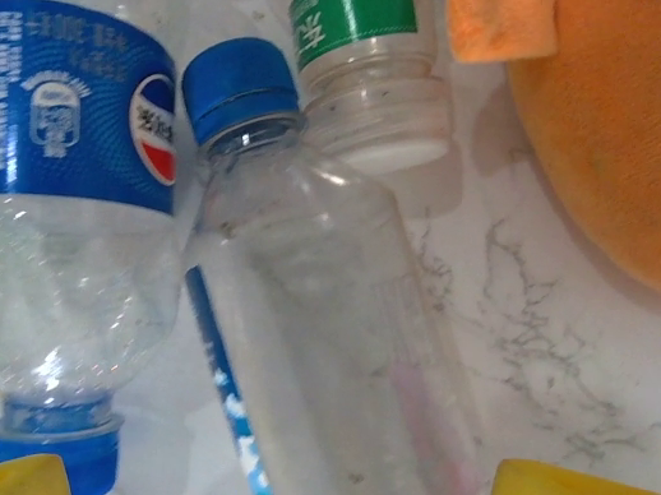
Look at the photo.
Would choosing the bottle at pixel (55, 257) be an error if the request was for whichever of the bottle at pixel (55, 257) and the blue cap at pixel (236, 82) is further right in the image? Yes.
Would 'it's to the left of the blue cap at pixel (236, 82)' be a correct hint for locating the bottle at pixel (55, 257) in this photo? Yes.
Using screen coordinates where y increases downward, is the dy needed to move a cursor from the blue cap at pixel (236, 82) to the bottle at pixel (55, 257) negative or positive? Positive.
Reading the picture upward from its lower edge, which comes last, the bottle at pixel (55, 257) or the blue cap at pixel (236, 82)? The blue cap.
